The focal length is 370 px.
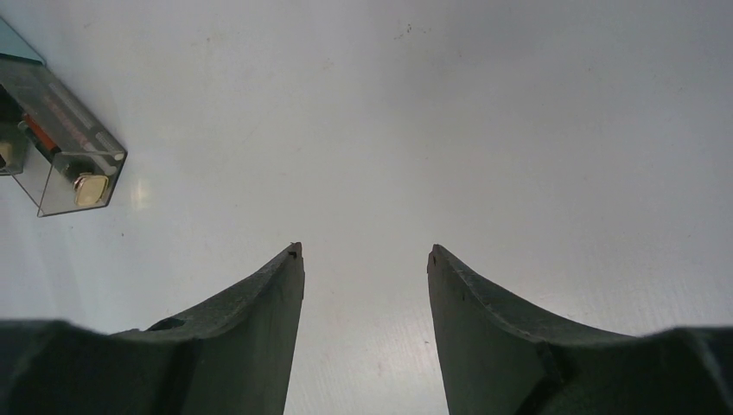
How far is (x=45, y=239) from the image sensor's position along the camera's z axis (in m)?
0.492

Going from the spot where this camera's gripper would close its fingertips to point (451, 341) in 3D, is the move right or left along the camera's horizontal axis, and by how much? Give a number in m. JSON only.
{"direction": "right", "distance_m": 0.026}

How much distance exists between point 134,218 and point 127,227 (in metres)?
0.018

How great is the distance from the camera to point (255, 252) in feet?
1.095

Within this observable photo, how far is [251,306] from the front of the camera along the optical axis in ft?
0.281

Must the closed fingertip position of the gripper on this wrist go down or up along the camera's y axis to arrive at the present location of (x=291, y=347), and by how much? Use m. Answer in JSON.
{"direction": "down", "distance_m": 0.030}

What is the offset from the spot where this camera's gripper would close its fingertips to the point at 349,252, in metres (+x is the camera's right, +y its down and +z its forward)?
(-0.014, 0.018, 0.142)

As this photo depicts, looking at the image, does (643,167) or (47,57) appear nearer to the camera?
(643,167)

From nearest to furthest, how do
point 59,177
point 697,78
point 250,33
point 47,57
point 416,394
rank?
point 697,78
point 416,394
point 250,33
point 59,177
point 47,57

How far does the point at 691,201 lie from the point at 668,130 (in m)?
0.040

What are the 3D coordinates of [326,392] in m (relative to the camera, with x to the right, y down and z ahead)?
(-0.037, 0.160, 0.320)

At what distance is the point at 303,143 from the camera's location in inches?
11.68

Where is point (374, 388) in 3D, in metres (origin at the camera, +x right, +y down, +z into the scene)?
(0.004, 0.145, 0.298)

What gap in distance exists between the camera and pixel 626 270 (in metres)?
0.213

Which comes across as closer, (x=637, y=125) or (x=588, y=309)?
(x=637, y=125)

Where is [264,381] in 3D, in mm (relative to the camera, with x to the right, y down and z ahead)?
(-26, 44, 93)

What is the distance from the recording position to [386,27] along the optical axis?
10.05 inches

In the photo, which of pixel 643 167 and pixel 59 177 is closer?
pixel 643 167

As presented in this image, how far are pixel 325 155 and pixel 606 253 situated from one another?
200 millimetres

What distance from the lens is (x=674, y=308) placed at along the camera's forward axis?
0.673ft

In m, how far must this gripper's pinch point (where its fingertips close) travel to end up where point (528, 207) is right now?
0.131

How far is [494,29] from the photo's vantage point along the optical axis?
8.91 inches

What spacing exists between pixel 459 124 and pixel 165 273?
0.337m

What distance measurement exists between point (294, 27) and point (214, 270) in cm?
23.2

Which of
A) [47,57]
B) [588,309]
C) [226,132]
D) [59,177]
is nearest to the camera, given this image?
[588,309]

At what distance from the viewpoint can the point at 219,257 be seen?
35.4 centimetres

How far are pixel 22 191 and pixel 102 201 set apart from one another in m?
0.199
